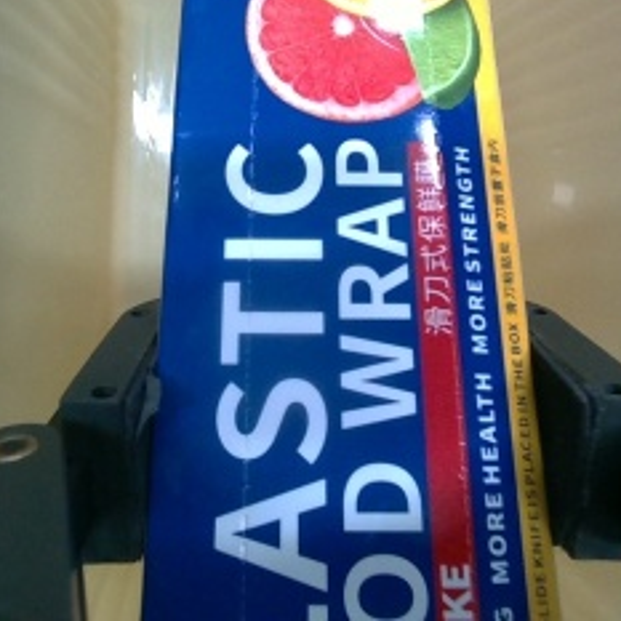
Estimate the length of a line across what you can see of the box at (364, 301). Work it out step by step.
Actual size ~ 5.3 cm
Edges: (163, 301), (523, 301)
Apparent size = 523 - 163 = 360 px
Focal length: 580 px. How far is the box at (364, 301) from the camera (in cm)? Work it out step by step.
Depth = focal length * actual size / apparent size = 580 * 5.3 / 360 = 8.5 cm
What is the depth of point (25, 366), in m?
0.15
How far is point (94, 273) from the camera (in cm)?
20.9
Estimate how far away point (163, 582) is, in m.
0.07
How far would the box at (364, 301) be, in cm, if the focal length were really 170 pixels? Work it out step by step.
Depth = focal length * actual size / apparent size = 170 * 5.3 / 360 = 2.5 cm
